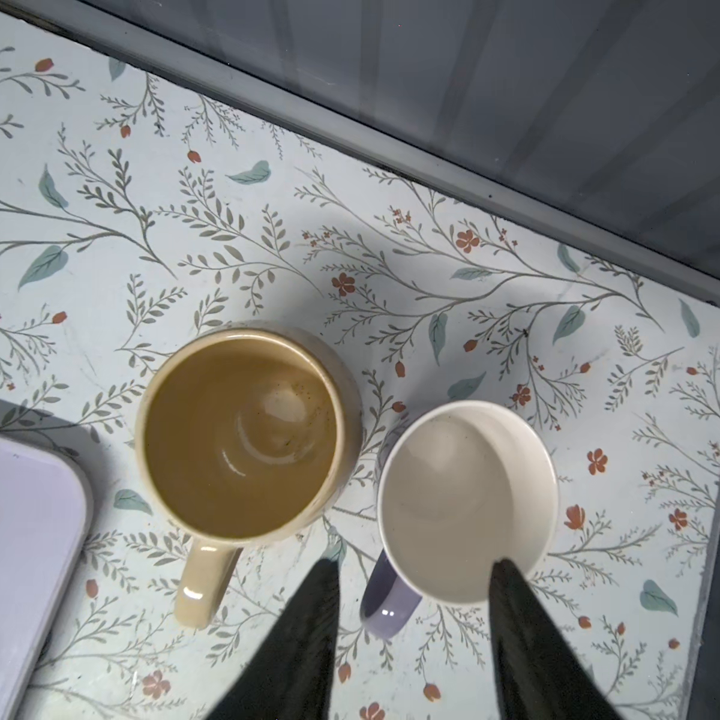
[request] To drag a cursor across this photo from the pale lilac ceramic mug near x=467, y=493 to the tan mug near x=247, y=443, which way would you move the mouse, left or right?
[reply] left
[request] If the robot shifts sideways to the camera's right, does it go toward or away from the tan mug near x=247, y=443?
[reply] away from
